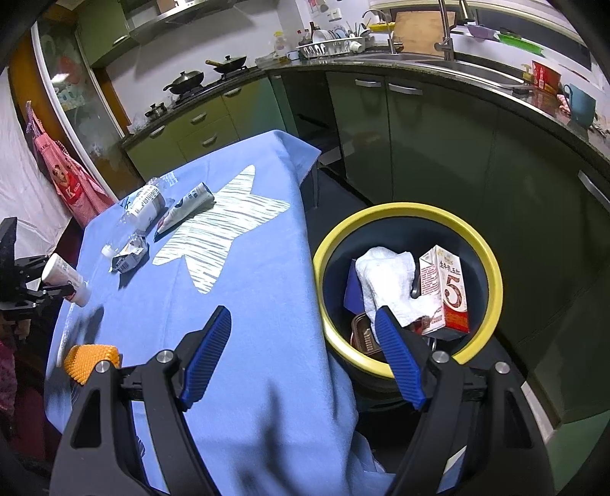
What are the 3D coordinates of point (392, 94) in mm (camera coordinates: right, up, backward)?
(299, 516, -610)

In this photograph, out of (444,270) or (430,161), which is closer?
(444,270)

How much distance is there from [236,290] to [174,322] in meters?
0.083

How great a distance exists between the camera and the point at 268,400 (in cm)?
15.2

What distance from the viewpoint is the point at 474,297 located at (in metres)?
0.235

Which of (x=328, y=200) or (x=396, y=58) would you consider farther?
(x=328, y=200)

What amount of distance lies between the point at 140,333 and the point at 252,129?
6.111 ft

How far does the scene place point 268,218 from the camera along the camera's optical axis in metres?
0.287

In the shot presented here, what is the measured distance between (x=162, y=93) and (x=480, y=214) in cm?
246.4

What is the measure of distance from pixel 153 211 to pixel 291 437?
0.405m

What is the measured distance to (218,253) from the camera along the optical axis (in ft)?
0.888

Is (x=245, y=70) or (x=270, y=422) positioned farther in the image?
(x=245, y=70)

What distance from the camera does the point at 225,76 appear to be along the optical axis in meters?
1.516

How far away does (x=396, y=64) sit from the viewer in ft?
1.728

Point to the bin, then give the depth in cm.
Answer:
[492,263], 21.1 cm

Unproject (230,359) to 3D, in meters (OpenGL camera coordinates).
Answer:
(-0.063, -0.095, -0.182)

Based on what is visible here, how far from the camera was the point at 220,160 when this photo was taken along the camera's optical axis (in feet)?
1.385

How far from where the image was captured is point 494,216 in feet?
1.612
